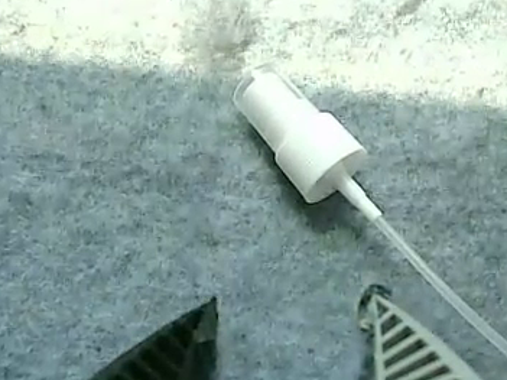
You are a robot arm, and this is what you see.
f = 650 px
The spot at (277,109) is 1.6 centimetres above the table.
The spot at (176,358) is 6.6 centimetres above the table.
